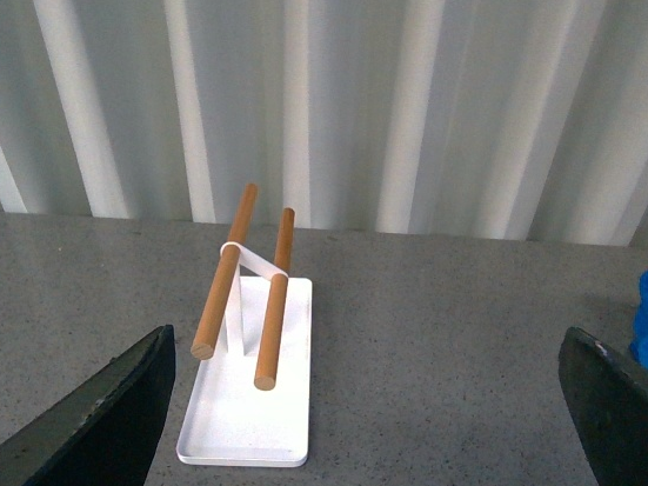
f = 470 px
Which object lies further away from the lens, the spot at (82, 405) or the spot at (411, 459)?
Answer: The spot at (411, 459).
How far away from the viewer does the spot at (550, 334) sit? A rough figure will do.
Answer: 52 cm.
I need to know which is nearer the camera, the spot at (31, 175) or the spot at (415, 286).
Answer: The spot at (415, 286).
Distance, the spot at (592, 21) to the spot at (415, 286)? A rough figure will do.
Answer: 37 cm.
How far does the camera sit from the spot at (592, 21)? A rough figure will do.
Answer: 55 cm.
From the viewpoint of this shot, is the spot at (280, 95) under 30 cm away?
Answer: Nope.
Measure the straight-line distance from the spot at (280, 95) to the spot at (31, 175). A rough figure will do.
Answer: 39 cm.
